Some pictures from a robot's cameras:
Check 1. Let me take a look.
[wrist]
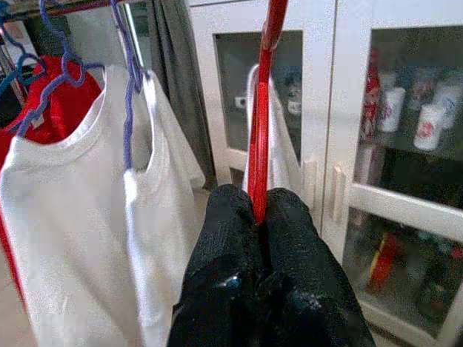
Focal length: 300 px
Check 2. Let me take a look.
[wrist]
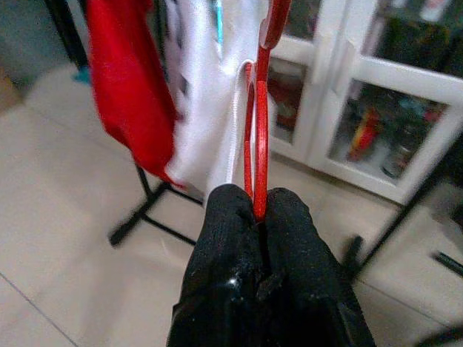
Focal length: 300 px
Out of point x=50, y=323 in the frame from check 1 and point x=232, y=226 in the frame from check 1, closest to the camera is point x=232, y=226 in the frame from check 1.
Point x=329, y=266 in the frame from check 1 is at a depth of 64 mm.
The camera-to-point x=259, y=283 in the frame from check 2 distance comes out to 62 mm.
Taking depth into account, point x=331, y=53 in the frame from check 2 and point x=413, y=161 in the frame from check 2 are 418 mm apart.
